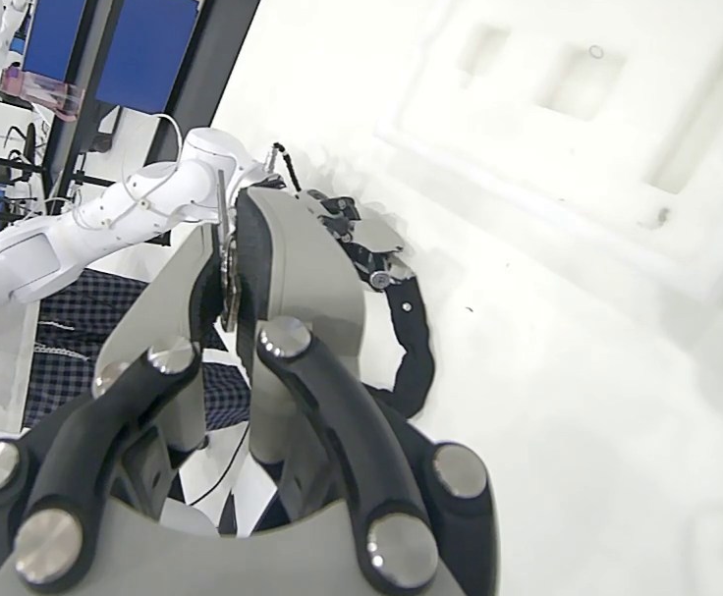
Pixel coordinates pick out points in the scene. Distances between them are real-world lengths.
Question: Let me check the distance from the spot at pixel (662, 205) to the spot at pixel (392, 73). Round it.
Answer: ~12 inches.

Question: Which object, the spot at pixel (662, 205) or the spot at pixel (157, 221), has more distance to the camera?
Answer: The spot at pixel (157, 221).

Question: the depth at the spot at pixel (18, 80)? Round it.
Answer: ~33 inches.

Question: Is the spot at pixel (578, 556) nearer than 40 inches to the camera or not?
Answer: Yes.

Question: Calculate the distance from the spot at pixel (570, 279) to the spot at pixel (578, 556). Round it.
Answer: ~8 inches.

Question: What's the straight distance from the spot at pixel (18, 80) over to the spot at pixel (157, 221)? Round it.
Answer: ~28 inches.

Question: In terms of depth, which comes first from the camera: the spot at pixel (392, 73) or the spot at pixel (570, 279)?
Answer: The spot at pixel (570, 279).

